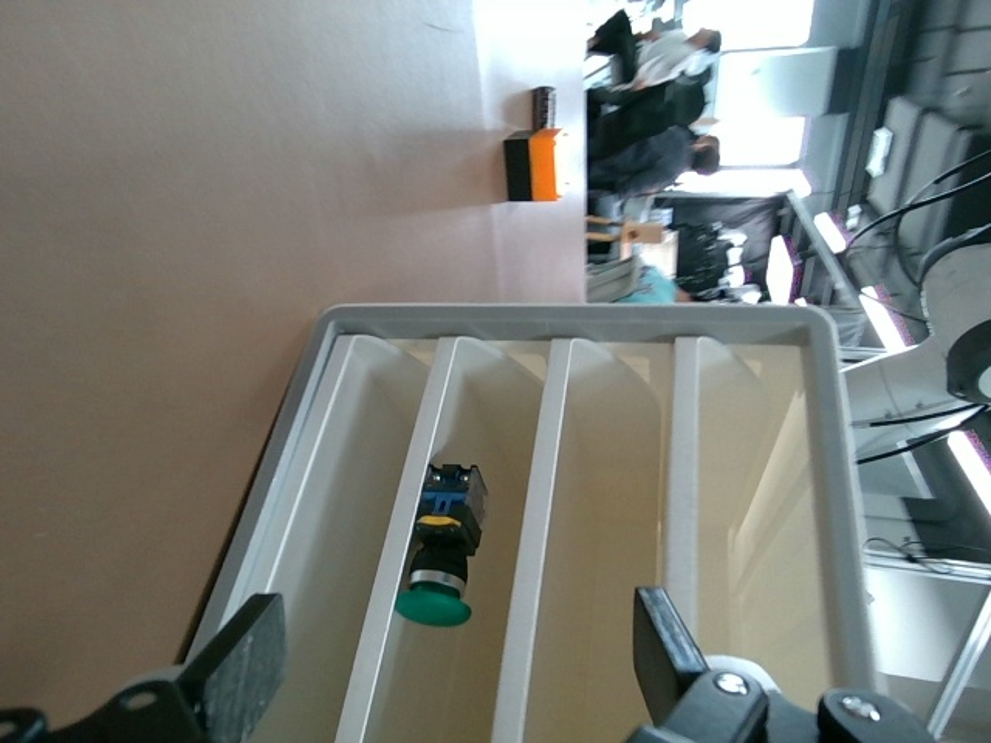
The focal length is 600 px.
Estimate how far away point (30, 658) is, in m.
0.208
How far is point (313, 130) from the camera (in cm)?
34.9
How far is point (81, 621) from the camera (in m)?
0.226
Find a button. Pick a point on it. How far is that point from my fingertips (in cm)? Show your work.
Where the fingertips would meet: at (462, 605), depth ≈ 16.4 cm
Button: at (442, 551), depth ≈ 30.2 cm
Forward = object depth - fingertip depth = 30.2 - 16.4 = 13.8 cm
Right of the fingertips ≈ -1.9 cm
Down from the fingertips ≈ 2.5 cm
Total distance = sqrt(forward^2 + right^2 + down^2) = sqrt(13.8^2 + (-1.9)^2 + 2.5^2) = 14.2 cm
